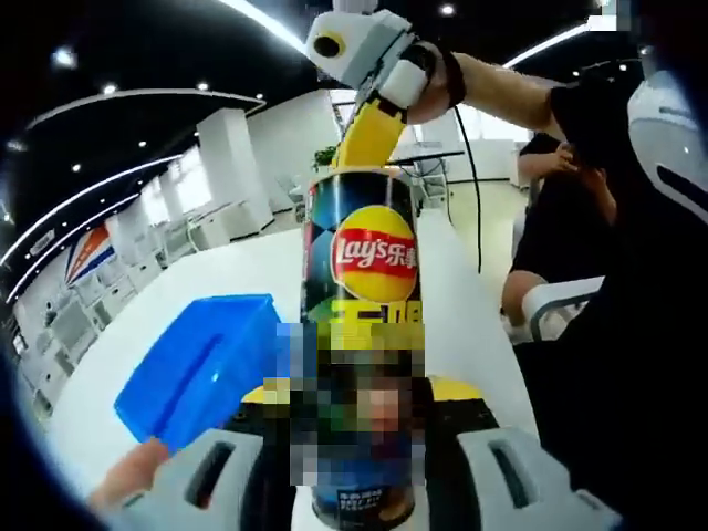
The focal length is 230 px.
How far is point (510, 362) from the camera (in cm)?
19.0
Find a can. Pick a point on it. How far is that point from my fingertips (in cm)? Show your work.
Where the fingertips would meet: at (357, 359), depth ~ 12.4 cm
Can: at (360, 271), depth ~ 8.2 cm
Forward = object depth - fingertip depth = 8.2 - 12.4 = -4.2 cm
Right of the fingertips ~ 0.2 cm
Down from the fingertips ~ -5.0 cm
Total distance = sqrt(forward**2 + right**2 + down**2) = sqrt((-4.2)**2 + 0.2**2 + (-5.0)**2) = 6.5 cm
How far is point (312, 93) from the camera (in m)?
3.674
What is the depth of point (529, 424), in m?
0.127
